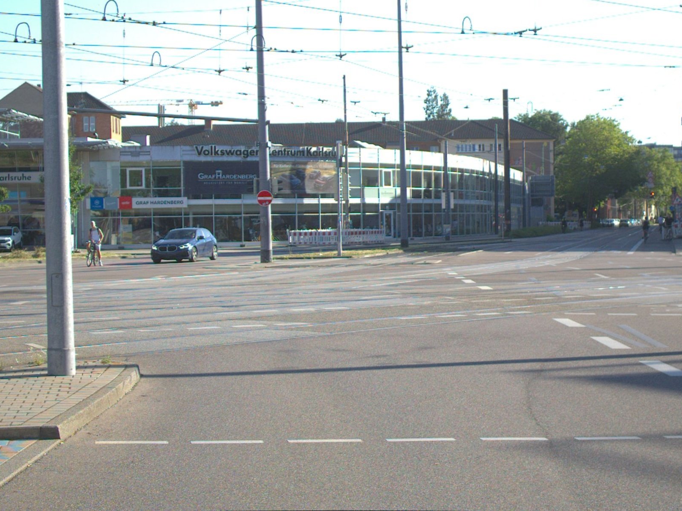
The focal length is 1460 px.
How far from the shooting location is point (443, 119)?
60.7 metres

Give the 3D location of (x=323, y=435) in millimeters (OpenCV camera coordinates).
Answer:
(-133, 1338, 10894)

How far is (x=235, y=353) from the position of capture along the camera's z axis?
17.3 m

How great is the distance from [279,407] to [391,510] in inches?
180

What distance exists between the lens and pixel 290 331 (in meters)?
20.4

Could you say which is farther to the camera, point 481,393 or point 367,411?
point 481,393

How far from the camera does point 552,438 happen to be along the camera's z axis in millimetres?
10942

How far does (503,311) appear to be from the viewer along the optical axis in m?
24.3

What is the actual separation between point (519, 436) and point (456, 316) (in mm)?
12203

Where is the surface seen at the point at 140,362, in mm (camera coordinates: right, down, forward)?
(-2228, 1178, 16222)

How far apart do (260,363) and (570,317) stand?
792cm

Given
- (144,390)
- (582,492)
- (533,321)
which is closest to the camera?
(582,492)

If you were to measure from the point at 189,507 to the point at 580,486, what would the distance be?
7.93 feet

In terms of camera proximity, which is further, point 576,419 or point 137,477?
point 576,419

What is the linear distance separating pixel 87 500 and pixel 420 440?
3208 millimetres

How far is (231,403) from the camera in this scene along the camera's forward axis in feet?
41.9

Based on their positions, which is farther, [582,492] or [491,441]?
[491,441]

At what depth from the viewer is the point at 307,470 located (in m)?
9.35

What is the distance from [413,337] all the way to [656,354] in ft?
10.9

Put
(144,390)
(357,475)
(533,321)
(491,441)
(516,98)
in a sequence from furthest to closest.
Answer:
(516,98) > (533,321) > (144,390) > (491,441) > (357,475)

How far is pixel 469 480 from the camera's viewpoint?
9.05 meters

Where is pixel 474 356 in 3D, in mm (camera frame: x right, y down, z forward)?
(1568, 1182, 17212)

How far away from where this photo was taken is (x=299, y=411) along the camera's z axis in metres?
12.3
